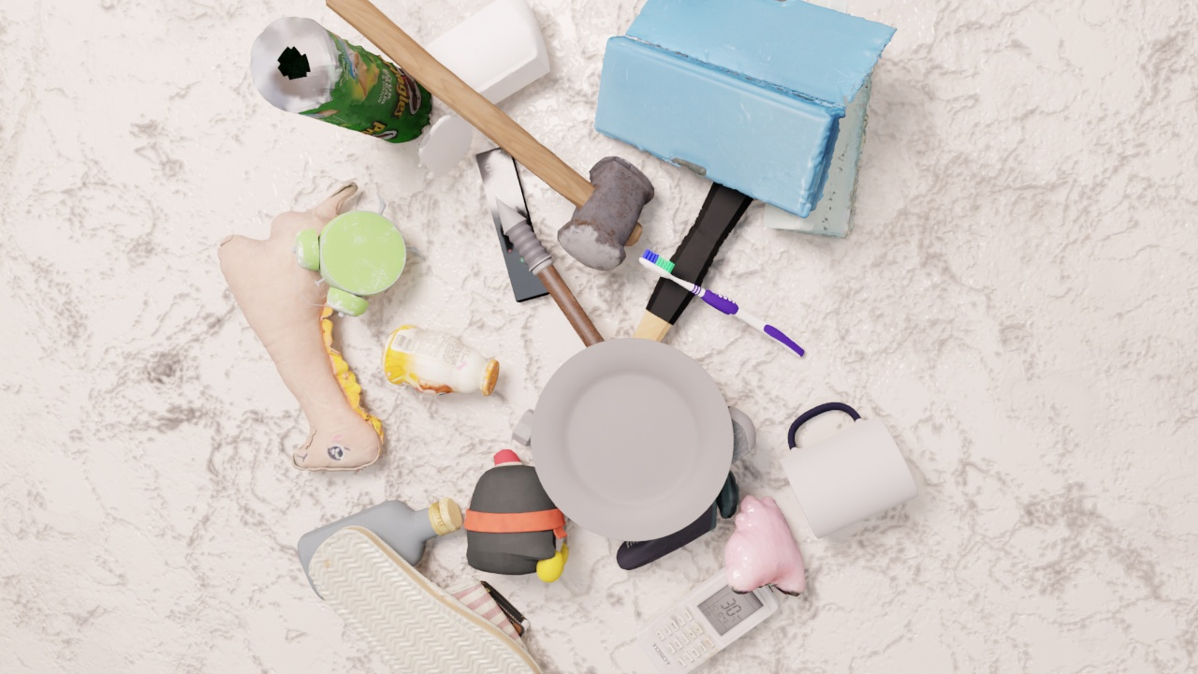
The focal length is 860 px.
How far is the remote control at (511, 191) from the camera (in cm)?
83.6
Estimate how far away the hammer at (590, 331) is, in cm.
78.5
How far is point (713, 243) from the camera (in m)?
0.795
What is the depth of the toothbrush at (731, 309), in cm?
78.5
